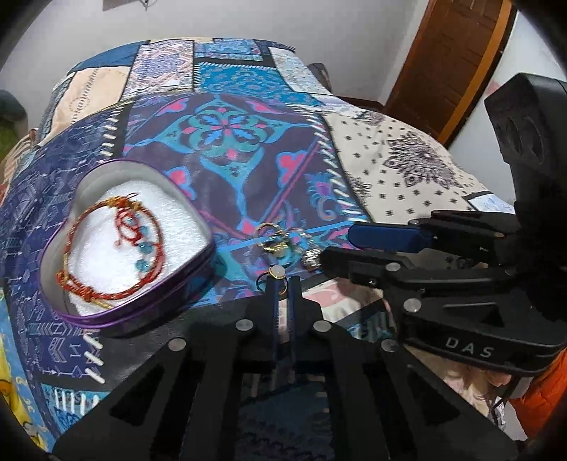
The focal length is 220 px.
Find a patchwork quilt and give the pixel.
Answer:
x=227, y=149
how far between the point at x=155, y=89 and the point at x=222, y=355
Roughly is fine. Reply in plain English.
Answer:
About 505 mm, straight-line.
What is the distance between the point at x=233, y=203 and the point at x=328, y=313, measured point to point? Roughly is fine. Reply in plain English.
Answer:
Approximately 96 mm.
